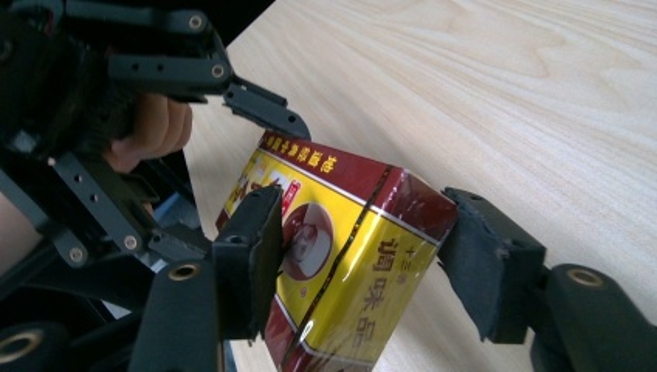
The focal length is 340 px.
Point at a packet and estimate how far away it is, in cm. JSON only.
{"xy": [368, 220], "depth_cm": 7.2}
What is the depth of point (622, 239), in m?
0.13
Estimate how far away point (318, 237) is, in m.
0.10
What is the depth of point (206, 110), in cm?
37.6
